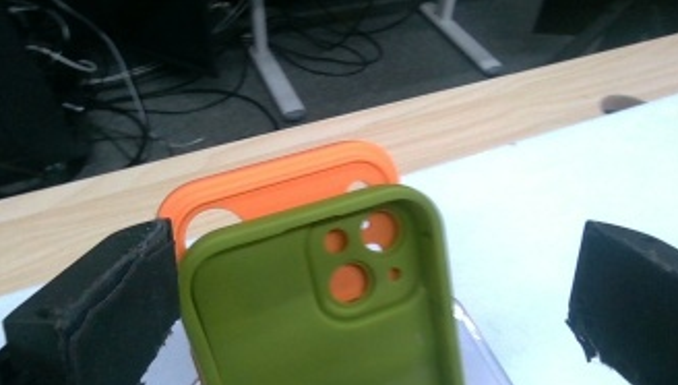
By my estimate, the surface at (27, 121) is 104.8 centimeters from the camera.
The segment joining the surface at (96, 359) and the surface at (348, 67) has a length of 160.5 centimeters.
Seen from the camera, the orange phone case at (275, 185) lies at a depth of 12.2 centimeters.
In this photo, of the surface at (433, 25) and the surface at (149, 1), the more distant one is the surface at (433, 25).
Of the surface at (348, 67) and the green phone case at (337, 336), the one with the larger depth is the surface at (348, 67).
Comparing the surface at (96, 359) and the surface at (416, 21), the more distant object is the surface at (416, 21).
